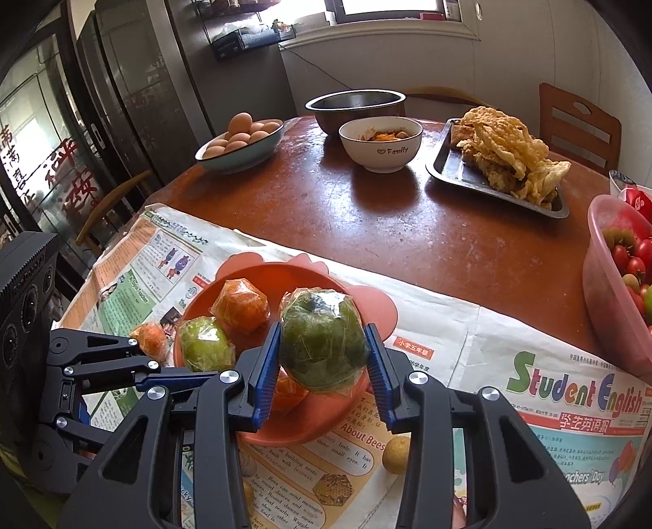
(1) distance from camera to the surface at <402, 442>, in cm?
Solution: 11.0 cm
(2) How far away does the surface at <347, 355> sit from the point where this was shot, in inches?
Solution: 3.8 in
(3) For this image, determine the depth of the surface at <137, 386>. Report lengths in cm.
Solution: 10.7 cm
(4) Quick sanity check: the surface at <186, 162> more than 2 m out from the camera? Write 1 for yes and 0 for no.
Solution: 0
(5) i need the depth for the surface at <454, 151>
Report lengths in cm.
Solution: 33.5 cm
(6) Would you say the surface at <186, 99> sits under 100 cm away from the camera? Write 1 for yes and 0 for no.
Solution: 1
